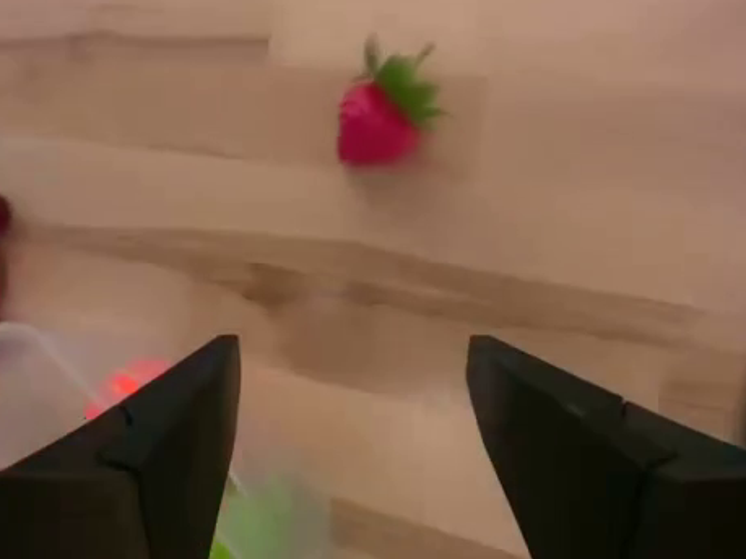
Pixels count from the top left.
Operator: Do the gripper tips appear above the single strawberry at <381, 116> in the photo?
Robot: No.
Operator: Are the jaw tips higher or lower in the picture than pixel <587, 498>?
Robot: In the picture, the jaw tips appear higher than pixel <587, 498>.
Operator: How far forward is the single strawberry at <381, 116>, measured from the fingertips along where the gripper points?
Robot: I'd say 11.1cm.
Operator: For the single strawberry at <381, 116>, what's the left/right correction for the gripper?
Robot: Probably 1.3cm right.
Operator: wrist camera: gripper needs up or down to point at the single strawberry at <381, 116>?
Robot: Up, in the image.
